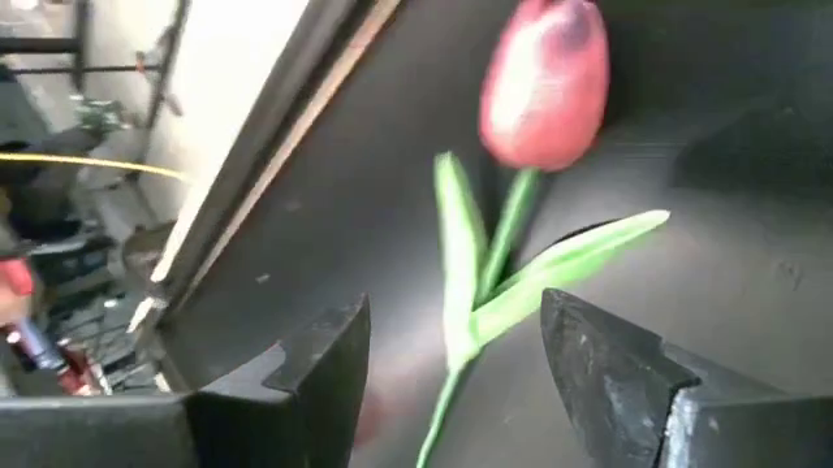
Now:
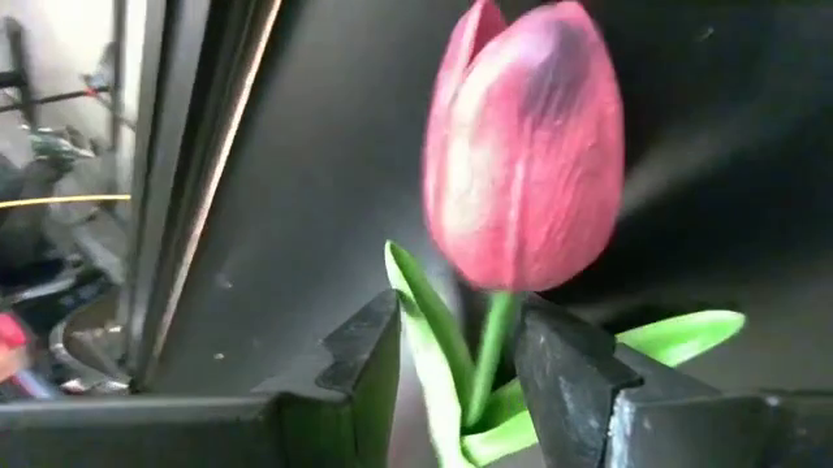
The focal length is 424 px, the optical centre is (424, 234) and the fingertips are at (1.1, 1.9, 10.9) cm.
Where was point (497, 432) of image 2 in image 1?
[505, 297]
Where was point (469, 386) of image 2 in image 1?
[485, 263]
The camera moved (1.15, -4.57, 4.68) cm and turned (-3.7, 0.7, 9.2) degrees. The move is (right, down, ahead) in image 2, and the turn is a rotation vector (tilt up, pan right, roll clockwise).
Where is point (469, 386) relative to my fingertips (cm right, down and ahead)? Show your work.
Same point in image 1: (485, 263)
Lens distortion: small
Without the rotation = (485, 263) rotated by (3.7, -0.7, -9.2) degrees = (481, 226)
Shift in y = 226 - 386 = -160 px
Pixels from centre = 226 - 234 = -8 px
Depth = (focal length * move down - pixels from centre * move ahead) / shift = (424 * (-4.57) - (-8) * 4.68) / (-160) = (-1937.68 - (-37.44)) / (-160) = -1900.24 / (-160) = 11.9 cm
Right of the camera = (x - centre x) * depth / focal length = (469 - 424) * 11.9 / 424 = 1.3 cm
Down from the camera = (y - centre y) * depth / focal length = (386 - 234) * 11.9 / 424 = 4.3 cm
Offset = (right, down, depth) - fingertips = (1.3, 4.3, 11.9) - (1.1, 1.9, 10.9) = (0.2, 2.4, 1.0) cm
Between the fingers? no
